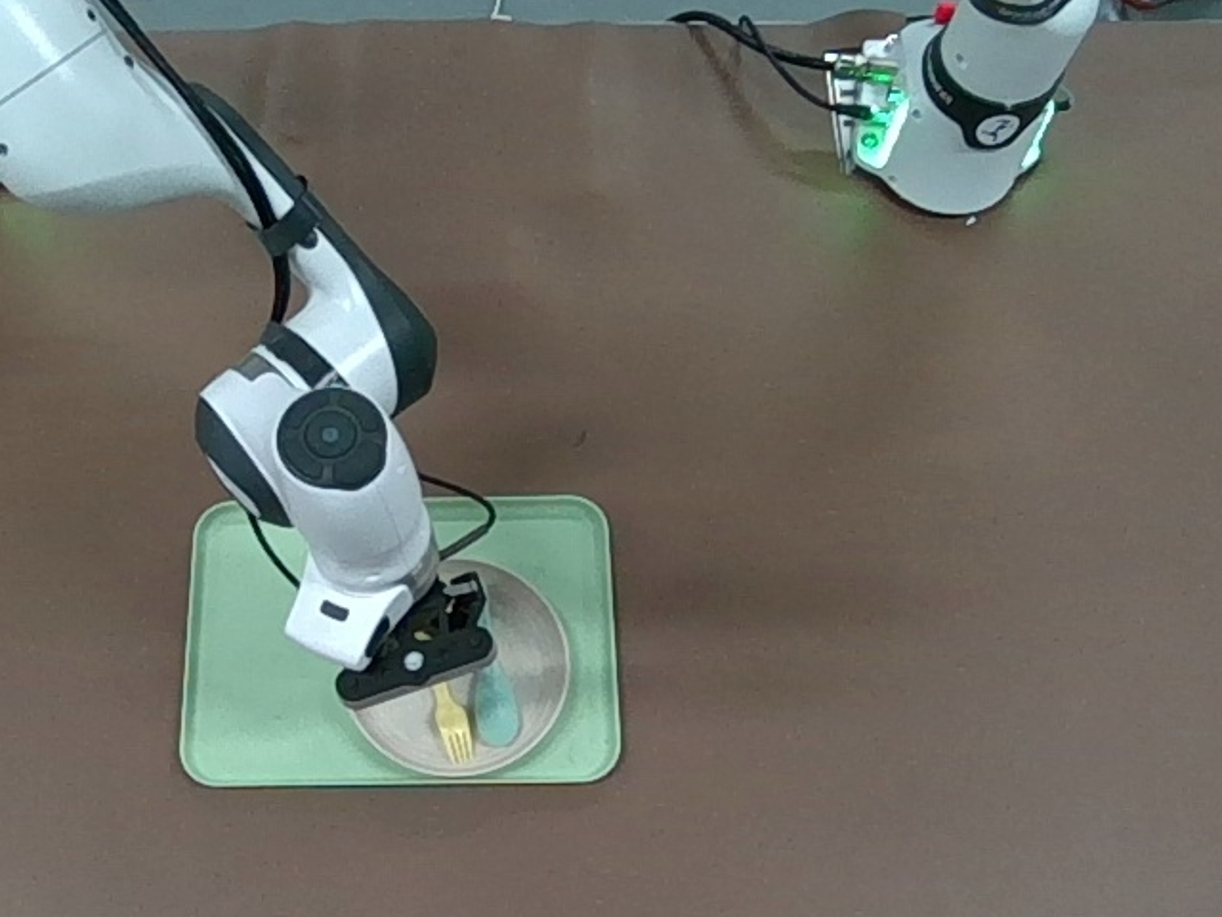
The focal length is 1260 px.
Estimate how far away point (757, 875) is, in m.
1.058
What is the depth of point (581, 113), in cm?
133.3
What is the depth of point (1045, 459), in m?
1.186
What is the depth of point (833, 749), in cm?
109.2
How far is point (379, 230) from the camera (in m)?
1.280
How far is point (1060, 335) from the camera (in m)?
1.239
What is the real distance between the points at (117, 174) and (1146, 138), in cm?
112.6
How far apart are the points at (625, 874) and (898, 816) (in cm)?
23.9
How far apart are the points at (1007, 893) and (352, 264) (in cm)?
73.8
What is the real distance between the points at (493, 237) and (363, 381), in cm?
49.4
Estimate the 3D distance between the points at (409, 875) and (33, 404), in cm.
59.0
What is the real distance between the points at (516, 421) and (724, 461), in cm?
20.1
